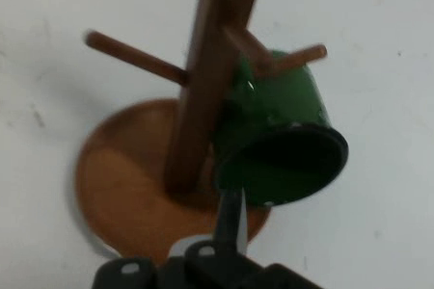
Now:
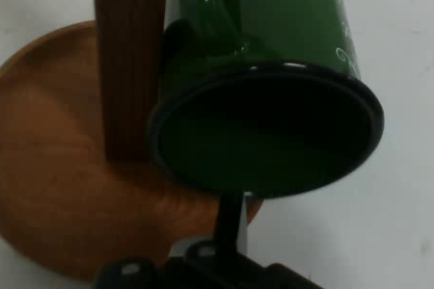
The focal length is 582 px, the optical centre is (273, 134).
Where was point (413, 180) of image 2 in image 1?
[370, 191]
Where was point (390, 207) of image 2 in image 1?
[357, 209]
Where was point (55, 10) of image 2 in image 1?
[119, 100]
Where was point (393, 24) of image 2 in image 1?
[342, 87]
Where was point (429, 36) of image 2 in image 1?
[368, 93]
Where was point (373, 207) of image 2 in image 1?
[347, 210]
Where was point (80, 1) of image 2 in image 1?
[134, 93]
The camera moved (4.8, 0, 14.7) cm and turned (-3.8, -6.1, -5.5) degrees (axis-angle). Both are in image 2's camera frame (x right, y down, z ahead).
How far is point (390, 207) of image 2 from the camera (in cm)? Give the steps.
Match in image 1: (357, 209)
Lens distortion: small
Without the rotation = (357, 209) rotated by (3.8, 6.1, 5.5) degrees = (415, 182)
Disparity in x = 415 - 390 = 25 px
Pixels from centre = 415 - 273 = 142 px
Depth = (focal length * move right - pixels from centre * move ahead) / disparity = (582 * 4.8 - 142 * 14.7) / 25 = (2793.6 - 2087.4) / 25 = 706.2 / 25 = 28.2 cm
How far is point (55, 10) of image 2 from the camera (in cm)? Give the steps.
Match in image 1: (119, 100)
Lens distortion: small
Without the rotation = (119, 100) rotated by (3.8, 6.1, 5.5) degrees = (189, 51)
Disparity in x = 189 - 55 = 134 px
Pixels from centre = 189 - 273 = -84 px
Depth = (focal length * move right - pixels from centre * move ahead) / disparity = (582 * 4.8 - (-84) * 14.7) / 134 = (2793.6 - (-1234.8)) / 134 = 4028.4 / 134 = 30.1 cm
